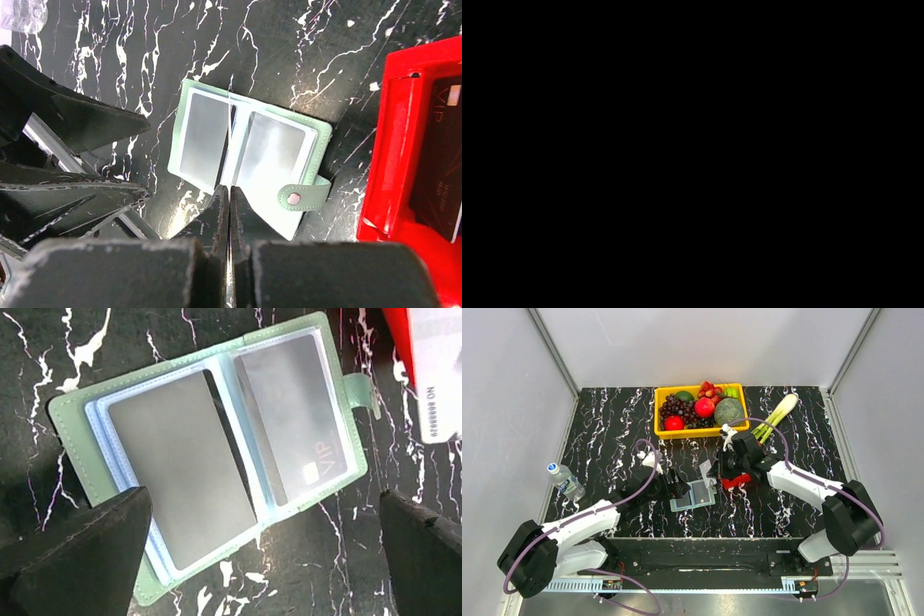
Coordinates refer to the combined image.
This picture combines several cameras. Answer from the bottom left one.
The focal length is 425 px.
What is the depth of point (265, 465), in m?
0.23
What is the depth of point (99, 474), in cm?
18.5
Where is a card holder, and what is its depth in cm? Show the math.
Pixel: (222, 371)
Edges: (187, 354), (269, 526)
Size in the image = √((269 − 187)² + (526 − 354)²) = 191 px
True size ≈ 10.3 cm
Distance = focal length × true size ÷ size in the image = 425 × 10.3 ÷ 191 = 22.9 cm
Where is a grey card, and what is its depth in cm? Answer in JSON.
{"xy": [293, 414], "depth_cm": 23.6}
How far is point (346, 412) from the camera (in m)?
0.26
